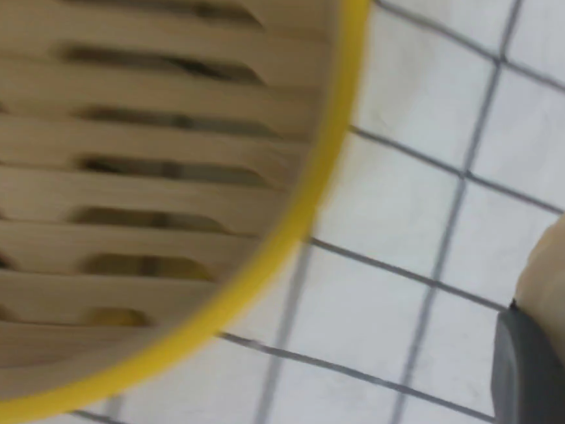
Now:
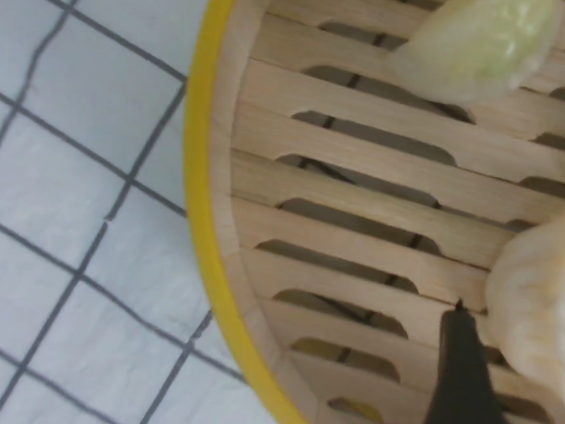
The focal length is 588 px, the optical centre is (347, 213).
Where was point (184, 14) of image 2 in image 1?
out of view
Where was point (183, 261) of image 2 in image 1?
out of view
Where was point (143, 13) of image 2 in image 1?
out of view
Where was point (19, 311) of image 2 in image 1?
out of view
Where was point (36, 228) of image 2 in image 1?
out of view
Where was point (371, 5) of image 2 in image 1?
out of view
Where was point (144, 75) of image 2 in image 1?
out of view
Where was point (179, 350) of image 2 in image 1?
out of view
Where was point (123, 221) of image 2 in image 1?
out of view
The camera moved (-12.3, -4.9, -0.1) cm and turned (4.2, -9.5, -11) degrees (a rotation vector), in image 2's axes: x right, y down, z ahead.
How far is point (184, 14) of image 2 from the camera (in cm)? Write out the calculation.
Same point in image 1: out of view, so can't triangulate
Estimated depth ≈ 20.9 cm
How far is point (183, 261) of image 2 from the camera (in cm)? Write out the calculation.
Same point in image 1: out of view, so can't triangulate
Estimated depth ≈ 21.5 cm
